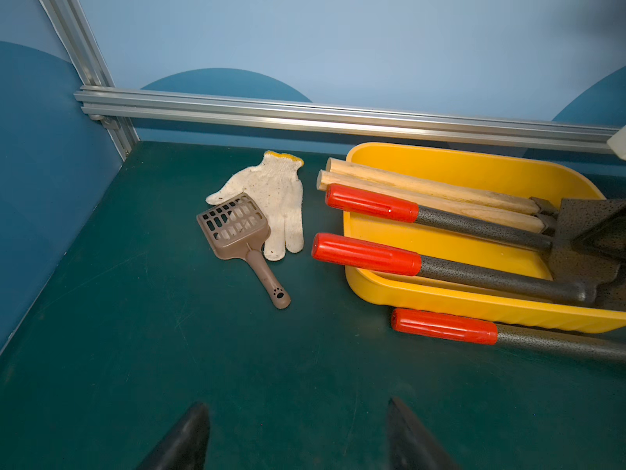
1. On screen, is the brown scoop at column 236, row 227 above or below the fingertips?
Above
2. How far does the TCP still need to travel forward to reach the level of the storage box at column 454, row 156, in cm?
Approx. 35.6 cm
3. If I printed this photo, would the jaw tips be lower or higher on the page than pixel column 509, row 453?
Higher
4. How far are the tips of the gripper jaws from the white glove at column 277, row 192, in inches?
Approx. 14.0 in
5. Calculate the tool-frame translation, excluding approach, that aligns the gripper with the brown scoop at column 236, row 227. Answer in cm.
7.9 cm to the left, then 4.2 cm down
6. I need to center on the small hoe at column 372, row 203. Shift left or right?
Right
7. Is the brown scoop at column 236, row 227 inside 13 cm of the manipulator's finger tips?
No
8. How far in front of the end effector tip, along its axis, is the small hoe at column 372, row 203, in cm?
Approx. 22.6 cm
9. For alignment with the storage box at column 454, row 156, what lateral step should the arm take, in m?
0.241 m to the right
